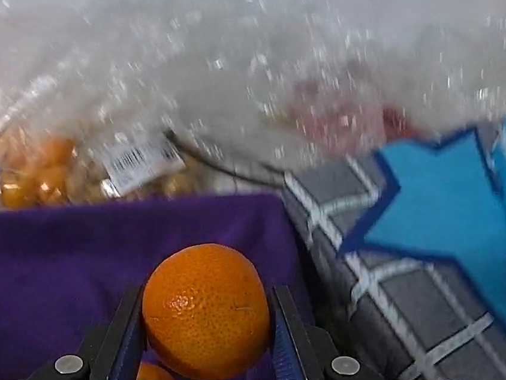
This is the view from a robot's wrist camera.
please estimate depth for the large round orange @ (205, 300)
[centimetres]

Around 9.4 centimetres.

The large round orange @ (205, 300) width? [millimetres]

Something like 34 millimetres.

